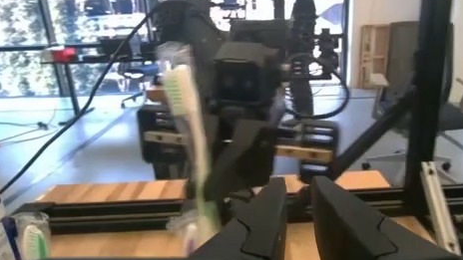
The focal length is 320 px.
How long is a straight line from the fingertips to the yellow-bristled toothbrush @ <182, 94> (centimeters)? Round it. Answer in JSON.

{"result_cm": 12}

